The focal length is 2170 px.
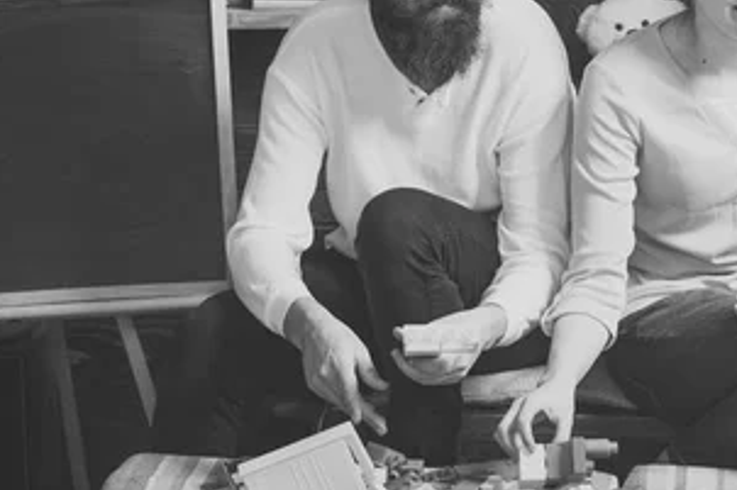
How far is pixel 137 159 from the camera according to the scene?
336 cm

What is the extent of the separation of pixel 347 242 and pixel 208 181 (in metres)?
0.30

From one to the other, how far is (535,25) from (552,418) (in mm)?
640

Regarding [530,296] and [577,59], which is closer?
[530,296]

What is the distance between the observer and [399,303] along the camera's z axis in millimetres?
2860

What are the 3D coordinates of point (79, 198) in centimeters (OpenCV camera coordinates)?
(-44, -7, 334)

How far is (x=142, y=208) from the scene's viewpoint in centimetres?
335

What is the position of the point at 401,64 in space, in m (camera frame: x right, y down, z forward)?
(0.05, -0.25, 3.05)

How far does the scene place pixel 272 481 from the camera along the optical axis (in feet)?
8.96

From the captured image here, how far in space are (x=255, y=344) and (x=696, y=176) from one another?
661 millimetres

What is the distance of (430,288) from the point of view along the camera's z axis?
2.87m

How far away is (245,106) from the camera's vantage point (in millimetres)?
3885

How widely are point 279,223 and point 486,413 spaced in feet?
1.31

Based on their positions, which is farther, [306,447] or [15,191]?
[15,191]

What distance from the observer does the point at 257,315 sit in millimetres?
2979

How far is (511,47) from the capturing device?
10.0ft

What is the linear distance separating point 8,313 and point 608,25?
1.06 metres

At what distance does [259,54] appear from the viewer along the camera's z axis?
12.6 feet

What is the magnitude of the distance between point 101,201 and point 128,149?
0.29 feet

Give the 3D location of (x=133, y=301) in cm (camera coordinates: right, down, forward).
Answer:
(-36, 9, 333)
